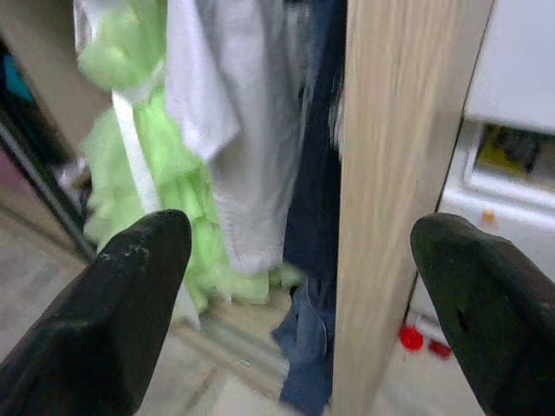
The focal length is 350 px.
What's the range from the camera to the hanging green frilly garment at x=139, y=156?
534 mm
What's the range from the camera to the spot at x=135, y=21?
473 mm
What's the range from the camera to the spot at x=512, y=117?
384 mm
What's the range from the camera to the spot at x=491, y=16?
339 mm
What's the range from the camera to the spot at x=131, y=135?
524 mm
What's the range from the camera to the spot at x=509, y=399?
62 mm
Using depth, how far is the spot at x=220, y=169 from the hanging green frilly garment at x=139, y=156?
145 mm
does the spot at x=397, y=141 sit closer to the lens than the spot at x=220, y=169 does
True or false?
True
